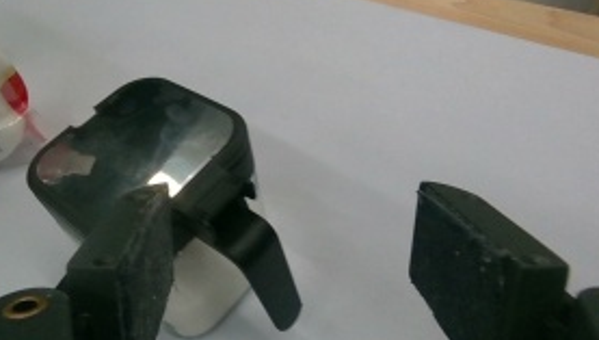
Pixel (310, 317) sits 8.5 inches from the camera.
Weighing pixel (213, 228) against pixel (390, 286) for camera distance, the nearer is pixel (213, 228).
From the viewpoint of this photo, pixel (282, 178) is 10.8 inches away.
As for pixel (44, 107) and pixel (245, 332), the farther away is pixel (44, 107).
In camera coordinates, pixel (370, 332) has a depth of 8.2 inches.
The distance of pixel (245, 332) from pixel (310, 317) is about 1.2 inches.
